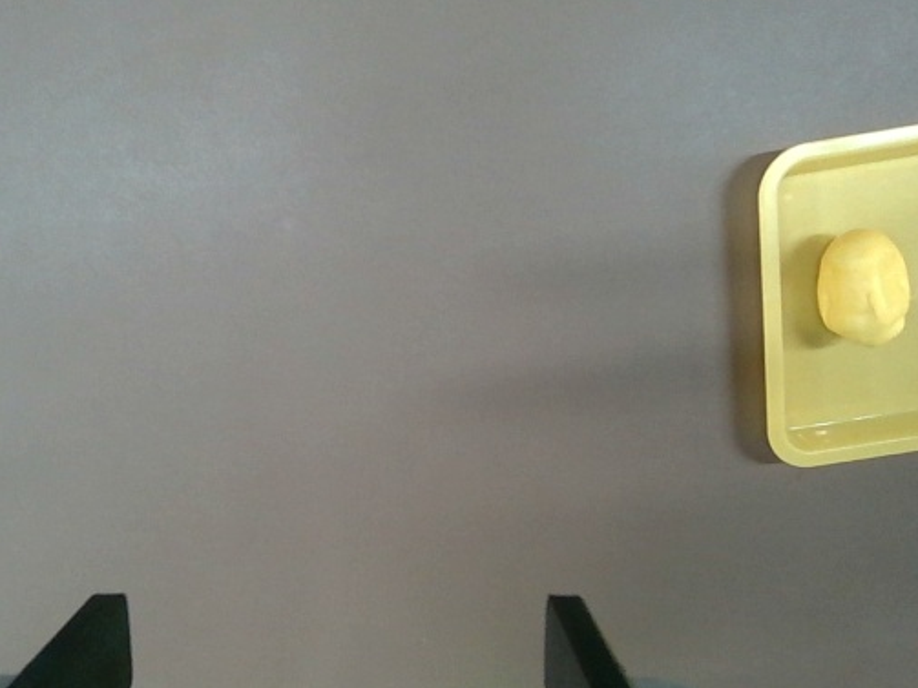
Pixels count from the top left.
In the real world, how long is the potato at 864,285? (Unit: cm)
8.5
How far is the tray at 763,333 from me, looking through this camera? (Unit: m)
0.568
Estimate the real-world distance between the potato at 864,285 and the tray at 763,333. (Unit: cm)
7.6
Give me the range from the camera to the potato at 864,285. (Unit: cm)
52.2
